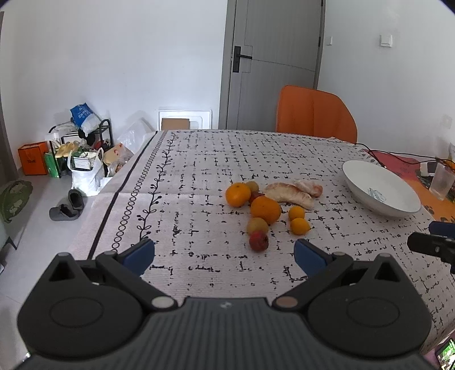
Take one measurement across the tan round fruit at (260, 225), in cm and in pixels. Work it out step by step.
Physical size ≈ 2.7 cm
Edges: (246, 226), (268, 225)
Size in the image = sqrt((268 - 246)^2 + (226 - 225)^2) = 22 px
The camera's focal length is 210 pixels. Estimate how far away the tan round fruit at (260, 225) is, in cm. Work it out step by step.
Distance = focal length * physical size / size in the image = 210 * 2.7 / 22 = 25.8 cm
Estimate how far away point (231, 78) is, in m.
1.594
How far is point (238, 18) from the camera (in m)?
1.299
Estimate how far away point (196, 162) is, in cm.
43.7
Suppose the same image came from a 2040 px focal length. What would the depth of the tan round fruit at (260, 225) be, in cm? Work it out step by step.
Distance = focal length * physical size / size in the image = 2040 * 2.7 / 22 = 250.4 cm
